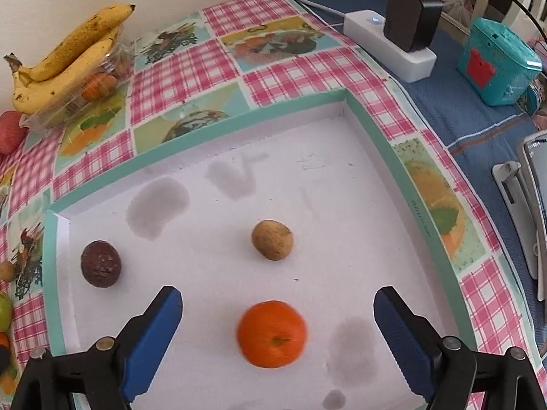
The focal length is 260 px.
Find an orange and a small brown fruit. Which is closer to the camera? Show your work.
Orange: at (271, 330), depth ≈ 12.7 cm
Small brown fruit: at (271, 237), depth ≈ 15.6 cm
Comparison: 12.7 < 15.6
Answer: orange
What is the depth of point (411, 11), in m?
0.161
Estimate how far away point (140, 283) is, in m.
0.175
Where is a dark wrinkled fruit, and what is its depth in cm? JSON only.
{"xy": [100, 260], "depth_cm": 15.7}
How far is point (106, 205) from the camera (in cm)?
20.3
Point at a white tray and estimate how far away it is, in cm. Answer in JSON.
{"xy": [309, 170], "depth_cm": 19.3}
